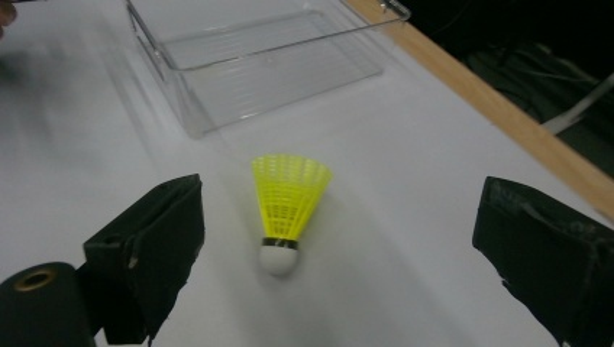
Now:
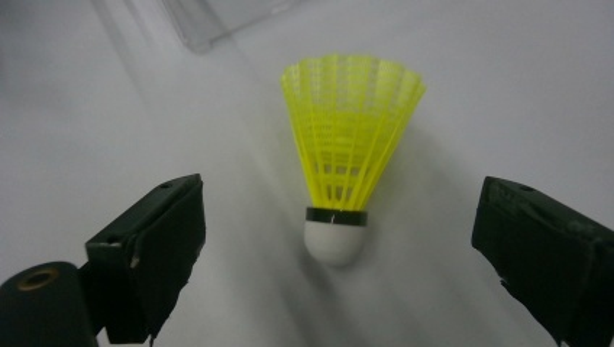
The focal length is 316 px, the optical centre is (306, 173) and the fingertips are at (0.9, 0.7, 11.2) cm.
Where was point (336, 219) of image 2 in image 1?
[280, 244]
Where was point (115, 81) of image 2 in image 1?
[134, 152]
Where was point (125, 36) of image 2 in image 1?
[143, 123]
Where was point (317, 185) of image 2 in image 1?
[269, 224]
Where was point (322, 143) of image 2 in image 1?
[273, 200]
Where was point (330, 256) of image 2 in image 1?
[277, 266]
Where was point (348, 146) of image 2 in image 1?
[288, 203]
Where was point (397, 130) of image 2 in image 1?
[316, 196]
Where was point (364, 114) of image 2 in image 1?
[298, 186]
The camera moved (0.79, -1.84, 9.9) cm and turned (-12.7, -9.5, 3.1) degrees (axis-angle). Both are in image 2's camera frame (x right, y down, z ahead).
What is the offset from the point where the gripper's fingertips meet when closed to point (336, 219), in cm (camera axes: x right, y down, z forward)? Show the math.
Match in image 1: (280, 244)
Lens distortion: small
Without the rotation = (280, 244) rotated by (12.7, 9.5, -3.1) degrees = (335, 173)
Parallax in y = 173 - 219 = -46 px
Pixels from centre = 173 - 173 = 0 px
Depth = (focal length * move down - pixels from centre * move ahead) / parallax = (316 * (-1.84) - 0 * 9.9) / (-46) = (-581.44 - 0) / (-46) = -581.44 / (-46) = 12.6 cm
Right of the camera = (x - centre x) * depth / focal length = (336 - 306) * 12.6 / 316 = 1.2 cm
Down from the camera = (y - centre y) * depth / focal length = (219 - 173) * 12.6 / 316 = 1.8 cm
Offset = (right, down, depth) - fingertips = (1.2, 1.8, 12.6) - (0.9, 0.7, 11.2) = (0.3, 1.1, 1.4) cm
Would the fingertips close on that exact spot? maybe
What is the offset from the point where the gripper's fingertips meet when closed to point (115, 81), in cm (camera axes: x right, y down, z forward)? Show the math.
Match in image 1: (134, 152)
Lens distortion: small
Without the rotation = (134, 152) rotated by (12.7, 9.5, -3.1) degrees = (190, 91)
Parallax in x = 190 - 115 = 75 px
Pixels from centre = 190 - 306 = -116 px
Depth = (focal length * move right - pixels from centre * move ahead) / parallax = (316 * 0.79 - (-116) * 9.9) / 75 = (249.64 - (-1148.4)) / 75 = 1398.04 / 75 = 18.6 cm
Right of the camera = (x - centre x) * depth / focal length = (115 - 306) * 18.6 / 316 = -11.2 cm
Down from the camera = (y - centre y) * depth / focal length = (81 - 173) * 18.6 / 316 = -5.4 cm
Offset = (right, down, depth) - fingertips = (-11.2, -5.4, 18.6) - (0.9, 0.7, 11.2) = (-12.1, -6.1, 7.4) cm
Would the fingertips close on that exact spot? no
